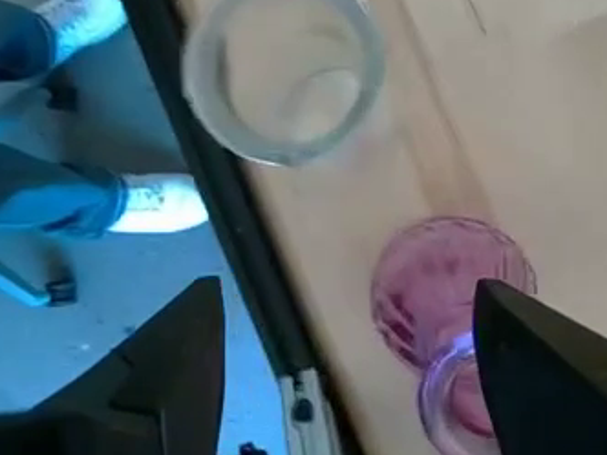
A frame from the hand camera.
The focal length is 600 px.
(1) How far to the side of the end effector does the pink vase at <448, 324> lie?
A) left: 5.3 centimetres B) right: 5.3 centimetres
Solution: B
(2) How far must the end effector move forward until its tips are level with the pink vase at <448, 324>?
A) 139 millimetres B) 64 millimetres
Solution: A
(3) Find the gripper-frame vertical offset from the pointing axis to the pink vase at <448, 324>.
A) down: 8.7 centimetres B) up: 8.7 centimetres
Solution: A
